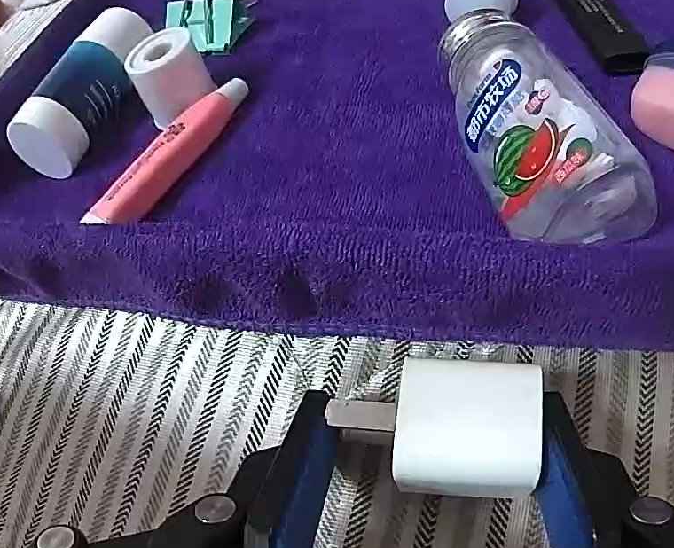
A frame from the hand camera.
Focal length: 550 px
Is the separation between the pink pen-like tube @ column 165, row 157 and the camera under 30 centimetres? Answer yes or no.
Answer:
yes
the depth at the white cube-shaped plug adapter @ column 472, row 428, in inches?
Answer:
3.8
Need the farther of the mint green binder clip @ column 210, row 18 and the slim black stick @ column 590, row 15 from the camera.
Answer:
mint green binder clip
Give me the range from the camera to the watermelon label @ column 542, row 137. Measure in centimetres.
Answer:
11.9
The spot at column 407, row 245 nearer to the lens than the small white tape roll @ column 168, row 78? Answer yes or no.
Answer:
yes
